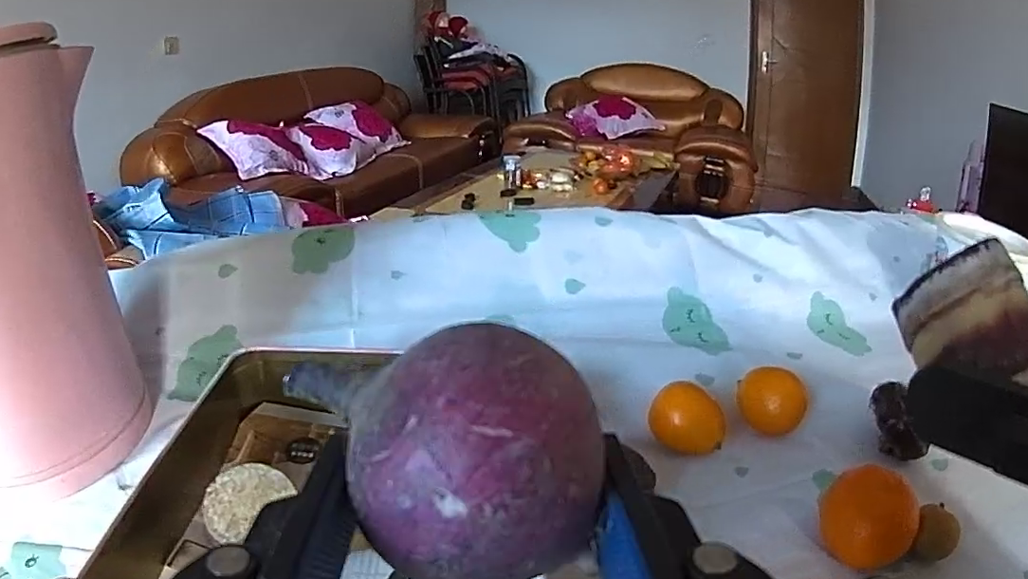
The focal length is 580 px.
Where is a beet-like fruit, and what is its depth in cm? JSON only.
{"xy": [474, 451], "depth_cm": 8.3}
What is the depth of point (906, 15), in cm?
252.9
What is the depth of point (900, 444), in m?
0.23
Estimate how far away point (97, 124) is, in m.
2.11
